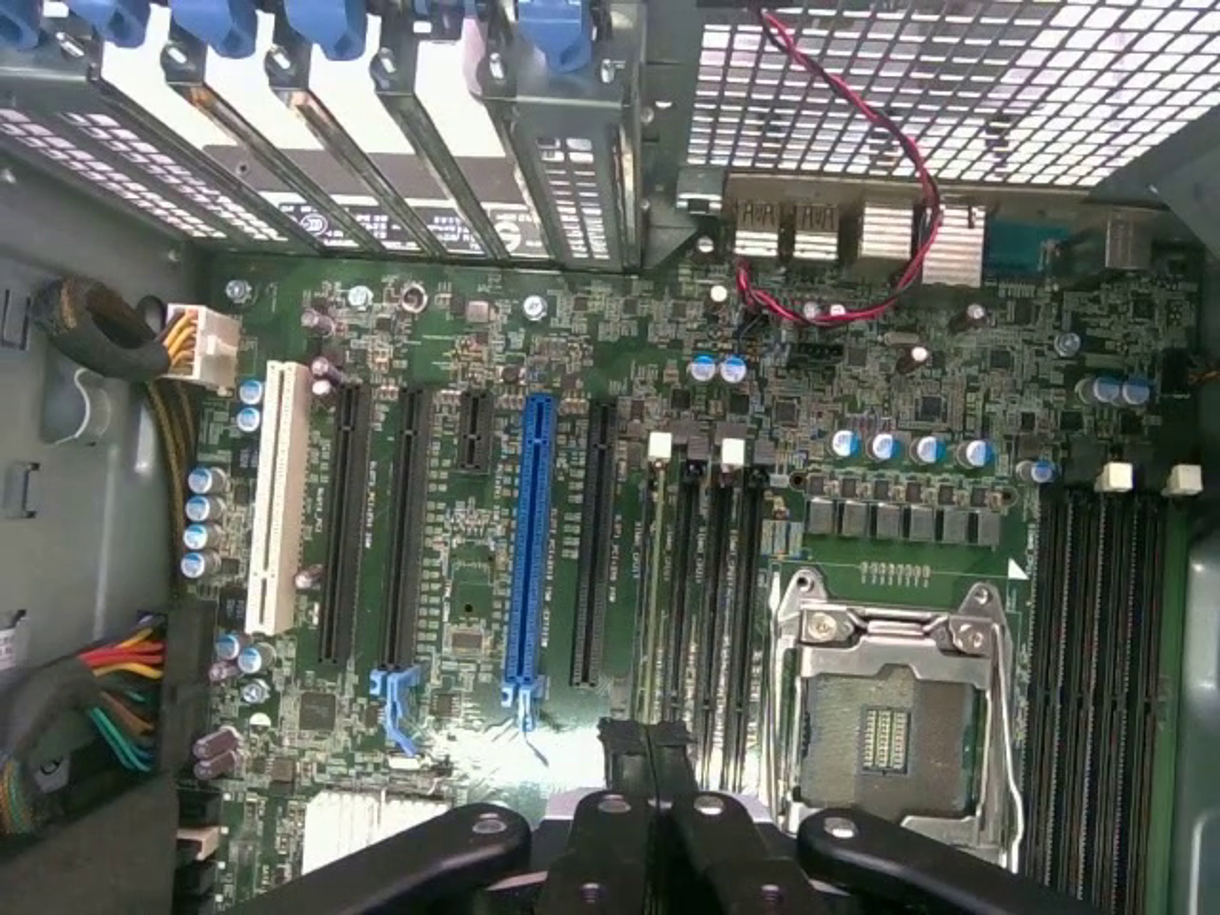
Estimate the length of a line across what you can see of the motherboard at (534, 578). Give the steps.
True span: about 27.8 cm
Edge pixels: (193, 580), (1039, 577)
Apparent span = sqrt((1039 - 193)^2 + (580 - 577)^2) = 846 px
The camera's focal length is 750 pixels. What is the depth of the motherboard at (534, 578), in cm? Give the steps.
Distance from the camera = focal length * true span / apparent span = 750 * 27.8 / 846 = 24.6 cm
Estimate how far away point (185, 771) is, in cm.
23.9
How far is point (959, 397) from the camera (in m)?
0.242
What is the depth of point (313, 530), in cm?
24.9
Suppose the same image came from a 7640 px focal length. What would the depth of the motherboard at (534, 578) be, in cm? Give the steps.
Distance from the camera = focal length * true span / apparent span = 7640 * 27.8 / 846 = 251.1 cm
